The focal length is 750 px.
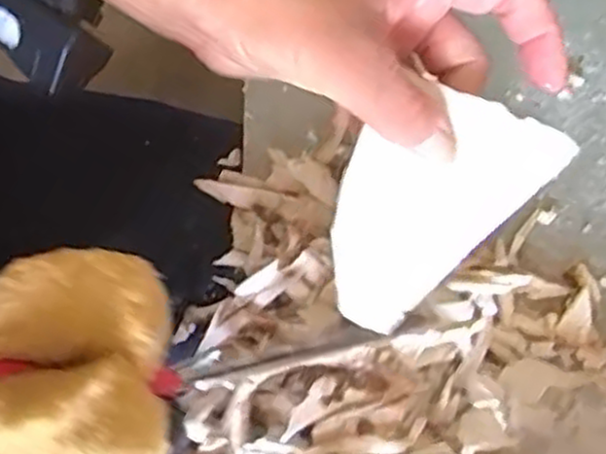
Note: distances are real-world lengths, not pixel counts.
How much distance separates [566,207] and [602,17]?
0.110 m

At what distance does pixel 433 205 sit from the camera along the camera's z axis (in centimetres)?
28.9

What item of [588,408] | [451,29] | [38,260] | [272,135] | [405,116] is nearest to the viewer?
[38,260]

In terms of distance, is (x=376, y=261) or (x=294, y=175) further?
(x=294, y=175)

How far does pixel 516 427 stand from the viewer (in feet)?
1.011

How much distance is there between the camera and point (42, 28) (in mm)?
283

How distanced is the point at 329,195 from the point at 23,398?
19.6 centimetres

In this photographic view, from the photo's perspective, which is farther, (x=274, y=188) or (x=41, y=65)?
(x=274, y=188)

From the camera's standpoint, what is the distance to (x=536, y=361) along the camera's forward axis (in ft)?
1.112

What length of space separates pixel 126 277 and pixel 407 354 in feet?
0.413

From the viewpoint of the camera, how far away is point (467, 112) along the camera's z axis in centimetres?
28.8

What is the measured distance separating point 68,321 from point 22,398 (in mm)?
29

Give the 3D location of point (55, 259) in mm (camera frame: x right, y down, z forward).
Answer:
(-75, 10, 222)

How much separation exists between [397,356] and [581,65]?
0.631 feet

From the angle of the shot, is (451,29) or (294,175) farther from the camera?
(294,175)

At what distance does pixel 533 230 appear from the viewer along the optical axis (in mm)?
368

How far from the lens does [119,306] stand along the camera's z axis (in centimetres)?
21.8

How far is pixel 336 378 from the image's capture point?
0.292 meters

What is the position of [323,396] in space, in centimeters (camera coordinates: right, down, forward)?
(0.7, 6.3, 29.0)

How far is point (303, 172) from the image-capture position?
366mm

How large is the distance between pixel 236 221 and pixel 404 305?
10.2 centimetres

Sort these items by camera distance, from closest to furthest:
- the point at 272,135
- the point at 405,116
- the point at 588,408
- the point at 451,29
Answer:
the point at 405,116
the point at 451,29
the point at 588,408
the point at 272,135

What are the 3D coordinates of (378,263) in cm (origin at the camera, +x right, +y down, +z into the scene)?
(2.7, 1.3, 28.5)
